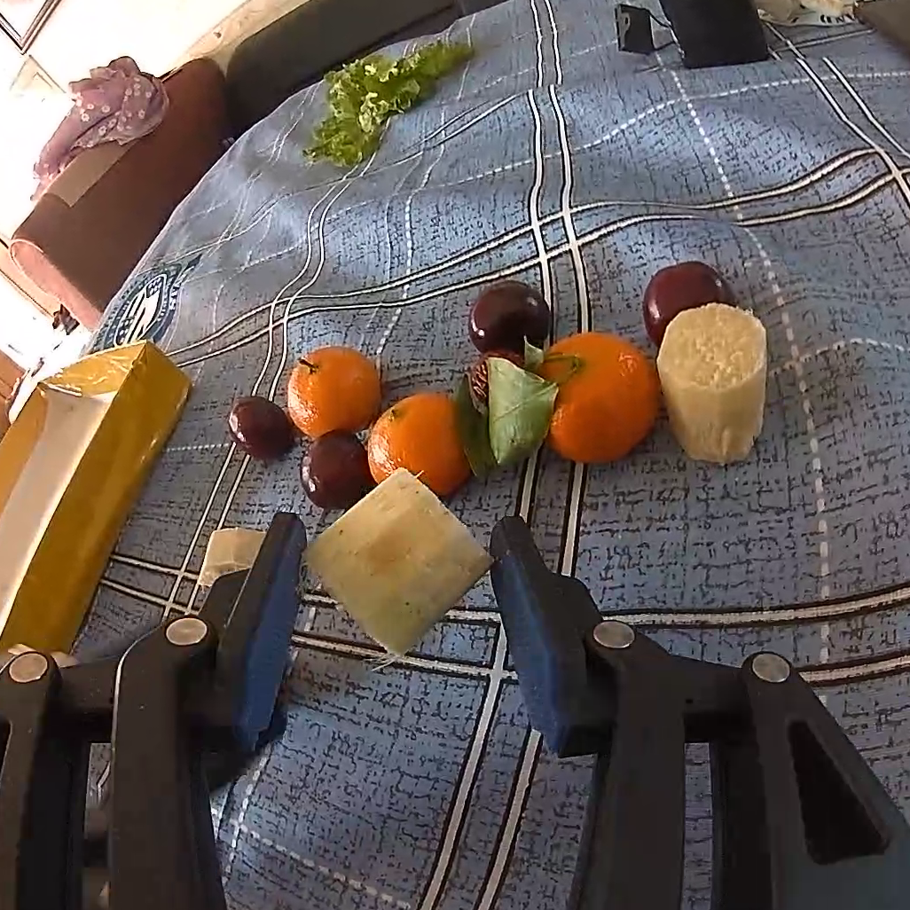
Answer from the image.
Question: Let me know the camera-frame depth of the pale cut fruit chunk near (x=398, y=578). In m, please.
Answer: 0.110 metres

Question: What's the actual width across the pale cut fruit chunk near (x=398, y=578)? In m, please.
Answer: 0.032 metres

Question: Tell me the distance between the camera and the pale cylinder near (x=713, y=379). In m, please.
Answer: 0.111 metres

